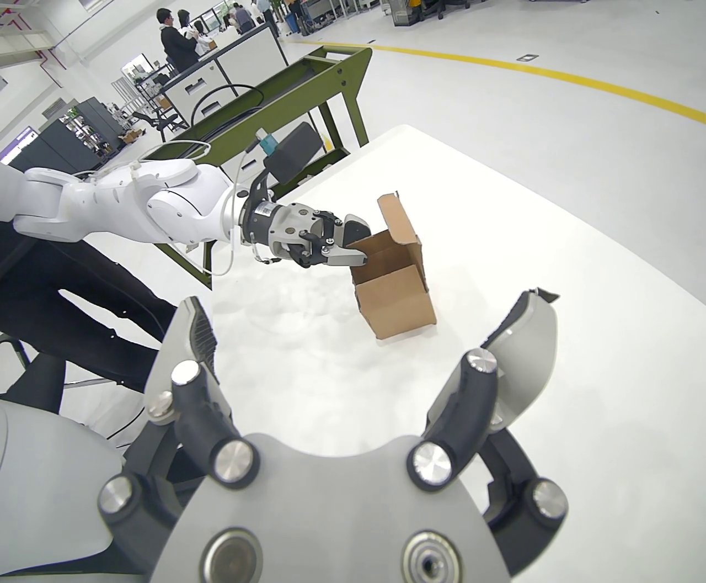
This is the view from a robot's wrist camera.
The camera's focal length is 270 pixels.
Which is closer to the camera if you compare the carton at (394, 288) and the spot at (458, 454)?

spot at (458, 454)

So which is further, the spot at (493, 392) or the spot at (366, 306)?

spot at (366, 306)

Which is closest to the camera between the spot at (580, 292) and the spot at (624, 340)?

spot at (624, 340)

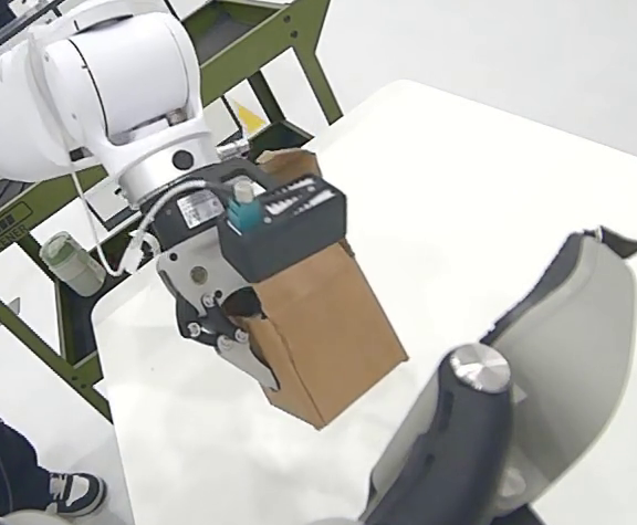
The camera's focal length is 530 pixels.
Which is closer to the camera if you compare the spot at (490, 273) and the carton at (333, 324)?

carton at (333, 324)

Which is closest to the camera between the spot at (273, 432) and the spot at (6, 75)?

spot at (6, 75)

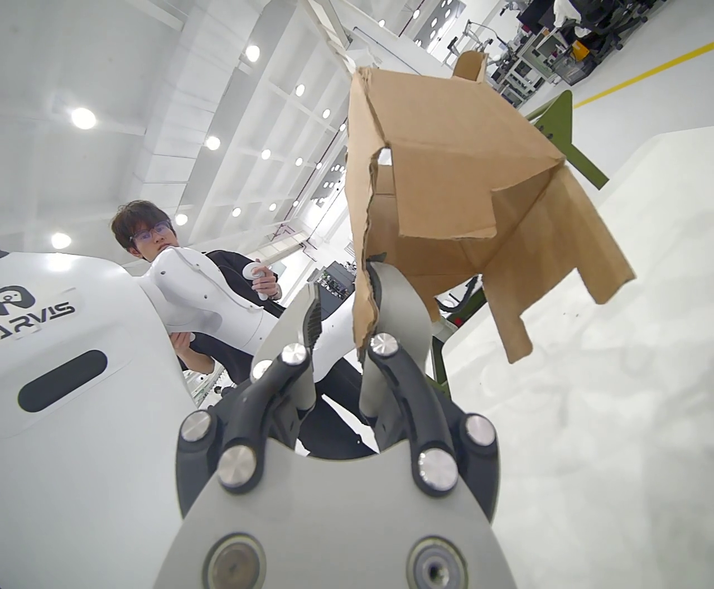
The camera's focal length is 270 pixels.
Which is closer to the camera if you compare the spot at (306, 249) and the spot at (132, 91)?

spot at (132, 91)

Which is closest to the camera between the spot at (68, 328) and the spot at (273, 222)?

spot at (68, 328)

